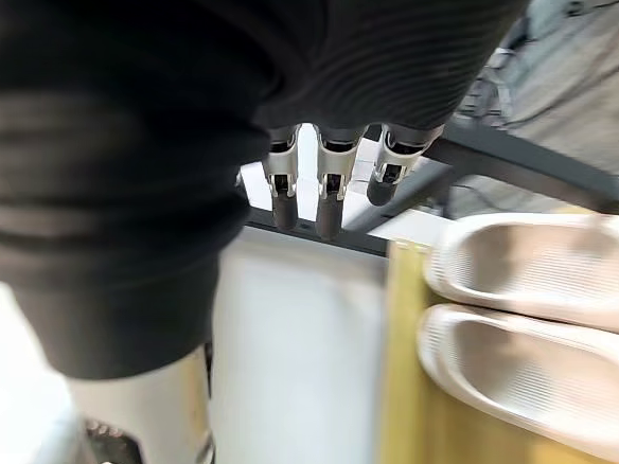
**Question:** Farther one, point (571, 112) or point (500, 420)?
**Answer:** Point (571, 112)

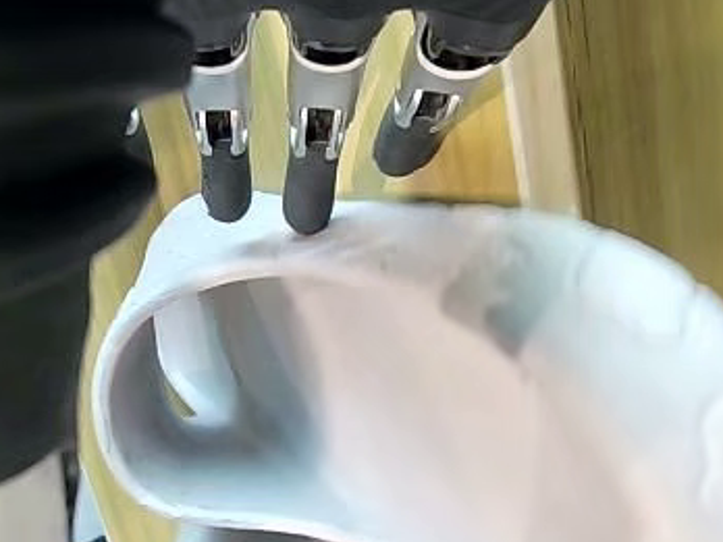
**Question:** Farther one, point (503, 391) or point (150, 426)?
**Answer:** Point (150, 426)

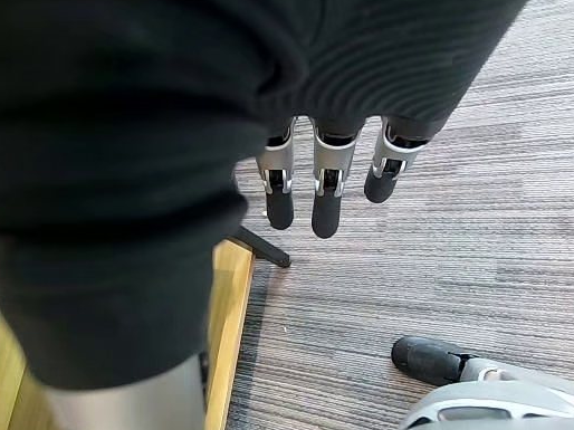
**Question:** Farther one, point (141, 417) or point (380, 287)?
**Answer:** Point (380, 287)

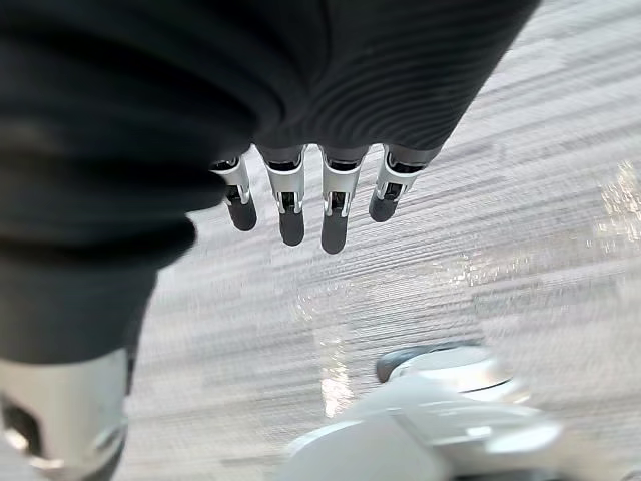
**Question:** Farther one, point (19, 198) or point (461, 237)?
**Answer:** Point (461, 237)

